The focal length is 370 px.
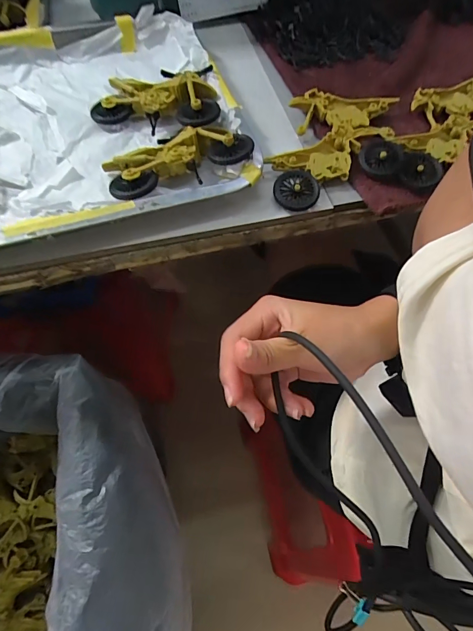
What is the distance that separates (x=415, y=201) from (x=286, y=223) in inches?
4.51

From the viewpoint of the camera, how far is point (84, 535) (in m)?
0.284

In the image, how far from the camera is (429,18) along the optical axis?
1.416 feet

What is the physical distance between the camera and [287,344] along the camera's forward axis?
232 mm

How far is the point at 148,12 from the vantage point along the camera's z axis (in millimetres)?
392

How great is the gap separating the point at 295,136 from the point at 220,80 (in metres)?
0.087

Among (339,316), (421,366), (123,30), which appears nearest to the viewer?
(421,366)

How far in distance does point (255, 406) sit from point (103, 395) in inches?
7.62

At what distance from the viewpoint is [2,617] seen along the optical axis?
479mm

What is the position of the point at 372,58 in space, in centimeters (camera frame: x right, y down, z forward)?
(15.1, -28.6, 41.0)

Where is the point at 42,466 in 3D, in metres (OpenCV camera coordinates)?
(-0.271, 0.211, 0.513)

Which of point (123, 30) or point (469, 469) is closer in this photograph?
point (469, 469)

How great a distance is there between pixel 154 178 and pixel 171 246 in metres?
0.054

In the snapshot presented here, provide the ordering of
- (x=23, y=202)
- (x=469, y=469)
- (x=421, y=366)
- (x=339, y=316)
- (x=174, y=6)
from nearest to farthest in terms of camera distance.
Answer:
(x=469, y=469) → (x=421, y=366) → (x=339, y=316) → (x=23, y=202) → (x=174, y=6)

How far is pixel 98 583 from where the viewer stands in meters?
0.271

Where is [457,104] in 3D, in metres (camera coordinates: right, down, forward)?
(0.220, -0.209, 0.366)

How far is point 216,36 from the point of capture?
432 millimetres

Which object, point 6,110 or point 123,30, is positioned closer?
point 6,110

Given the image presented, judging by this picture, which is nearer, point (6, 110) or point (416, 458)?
point (416, 458)

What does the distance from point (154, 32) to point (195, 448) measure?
869mm

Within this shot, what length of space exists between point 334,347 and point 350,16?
15.82 inches

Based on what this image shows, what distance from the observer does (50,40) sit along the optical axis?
1.228ft

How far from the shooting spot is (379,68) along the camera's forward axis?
15.65 inches
